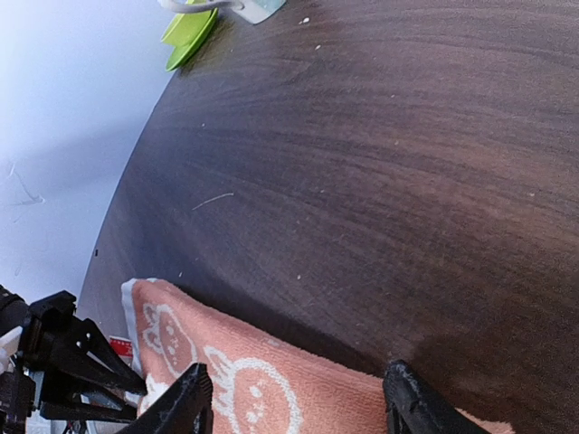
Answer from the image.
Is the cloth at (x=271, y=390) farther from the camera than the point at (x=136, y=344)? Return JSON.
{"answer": false}
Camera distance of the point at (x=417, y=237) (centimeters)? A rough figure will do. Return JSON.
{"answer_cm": 11}
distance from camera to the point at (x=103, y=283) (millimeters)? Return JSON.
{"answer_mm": 377}
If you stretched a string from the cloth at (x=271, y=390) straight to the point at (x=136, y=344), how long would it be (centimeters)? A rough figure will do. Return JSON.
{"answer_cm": 15}
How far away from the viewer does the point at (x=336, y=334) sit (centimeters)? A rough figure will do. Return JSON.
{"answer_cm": 12}
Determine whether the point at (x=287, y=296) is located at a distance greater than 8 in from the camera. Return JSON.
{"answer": false}
